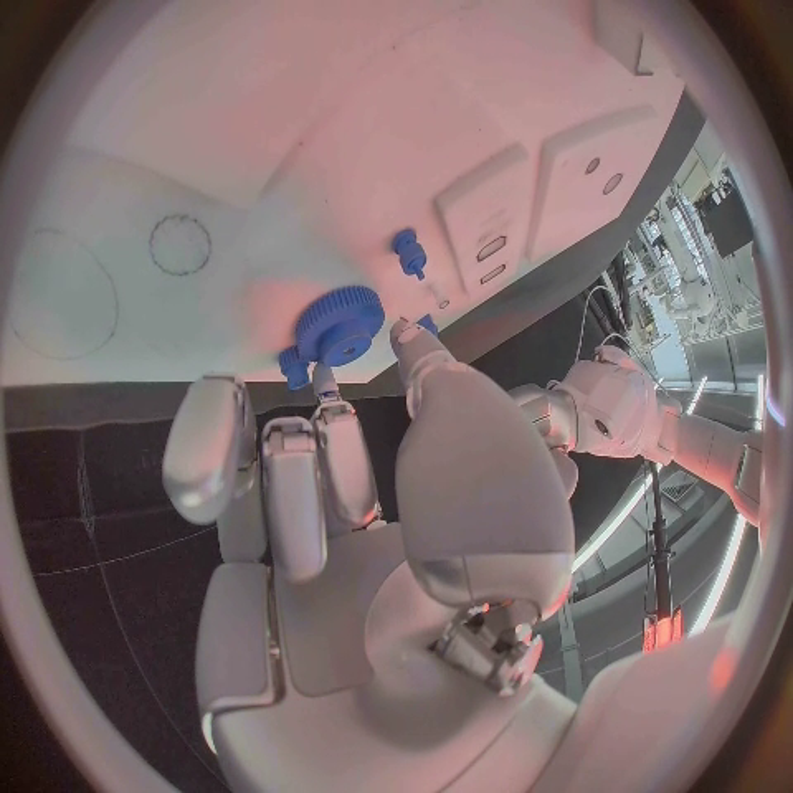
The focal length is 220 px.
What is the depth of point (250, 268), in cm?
7.8
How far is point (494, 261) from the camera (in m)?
0.15
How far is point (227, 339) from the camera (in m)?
0.11
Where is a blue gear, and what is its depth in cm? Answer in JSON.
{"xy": [337, 329], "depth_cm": 12.6}
